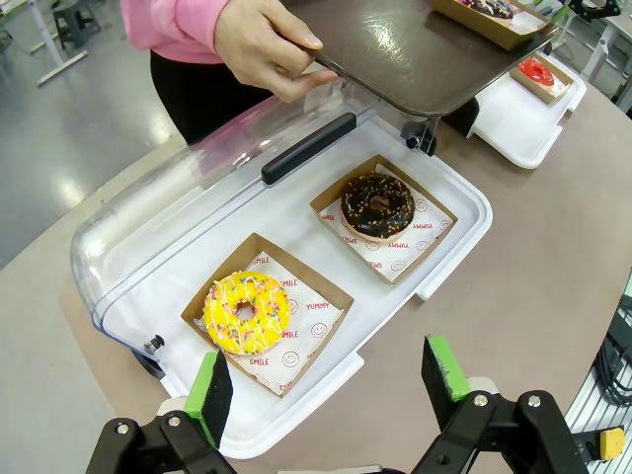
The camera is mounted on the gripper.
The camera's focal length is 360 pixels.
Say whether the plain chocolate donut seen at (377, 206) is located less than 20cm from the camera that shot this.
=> no
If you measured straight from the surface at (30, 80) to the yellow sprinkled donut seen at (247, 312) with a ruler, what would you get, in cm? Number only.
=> 334.0
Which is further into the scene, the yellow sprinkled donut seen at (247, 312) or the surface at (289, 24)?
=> yellow sprinkled donut seen at (247, 312)
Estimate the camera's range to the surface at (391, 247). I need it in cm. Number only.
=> 43.7
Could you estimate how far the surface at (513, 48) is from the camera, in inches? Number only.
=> 13.1
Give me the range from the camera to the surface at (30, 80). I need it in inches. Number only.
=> 84.3
